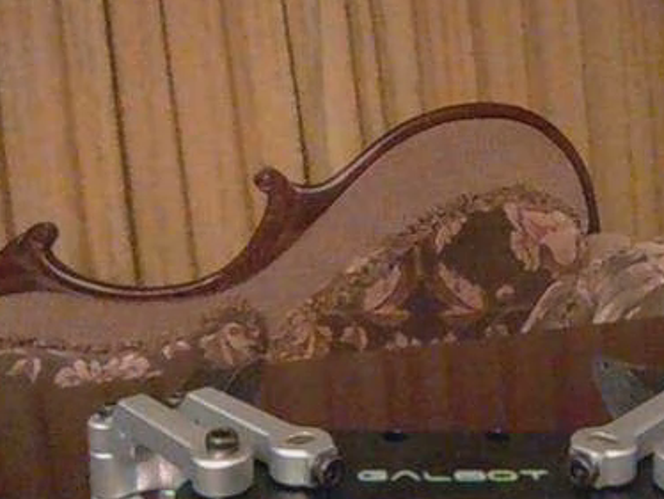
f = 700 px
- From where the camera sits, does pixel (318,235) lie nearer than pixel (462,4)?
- yes
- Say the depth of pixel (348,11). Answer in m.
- From the viewpoint of this photo, pixel (348,11) is 2.16 meters away.
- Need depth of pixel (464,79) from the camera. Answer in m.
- From where the picture was taken, pixel (464,79) is about 2.20 meters away.
